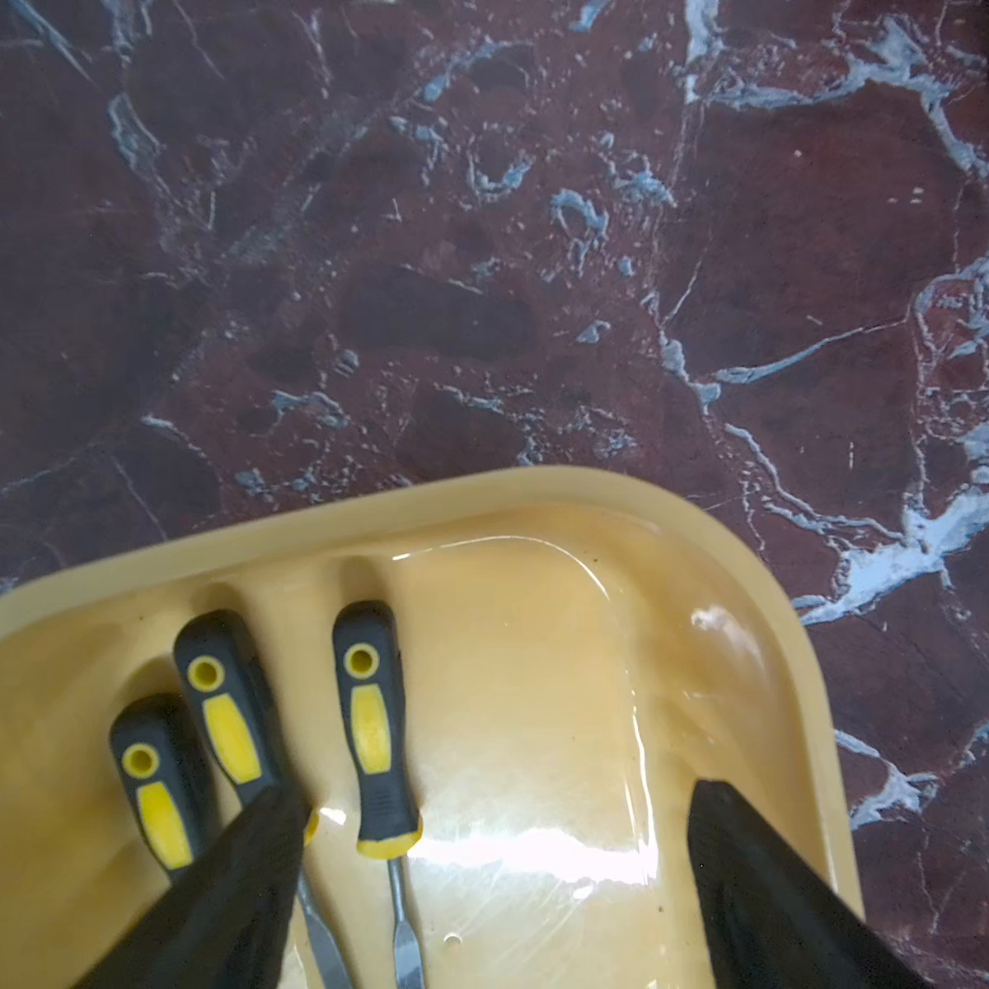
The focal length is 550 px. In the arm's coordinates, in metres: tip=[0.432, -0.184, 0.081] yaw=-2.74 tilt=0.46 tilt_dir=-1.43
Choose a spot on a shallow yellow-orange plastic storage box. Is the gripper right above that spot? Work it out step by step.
Shallow yellow-orange plastic storage box: at (607, 657)
Where the gripper would land: (468, 680)
Offset right in the picture ≈ 0.039 m
Offset up in the picture ≈ 0.005 m
Picture right, in the arm's axes = (cos(yaw), sin(yaw)) = (cos(-2.74), sin(-2.74)) = (-0.920, -0.391)
Picture up, in the arm's axes = (-sin(yaw), cos(yaw)) = (0.391, -0.920)
Move = offset right × picture right + offset up × picture up = 0.039 × (-0.920, -0.391) + 0.005 × (0.391, -0.920) = (-0.034, -0.020) m
Target = tip + move = (0.432, -0.184) + (-0.034, -0.020) = (0.398, -0.204) m
Length of the move = √((-0.034)² + (-0.020)²) = 0.039 m
Lined up (within 0.02 m)? 0.039 ≥ 0.02, so no
